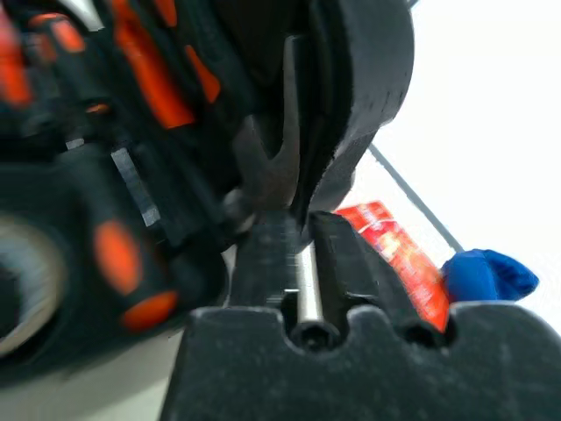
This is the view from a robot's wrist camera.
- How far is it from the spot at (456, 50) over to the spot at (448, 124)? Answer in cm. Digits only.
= 14.8
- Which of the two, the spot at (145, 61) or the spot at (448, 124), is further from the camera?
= spot at (448, 124)
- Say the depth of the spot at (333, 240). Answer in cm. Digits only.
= 8.9
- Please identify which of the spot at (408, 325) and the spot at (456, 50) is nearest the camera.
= spot at (408, 325)
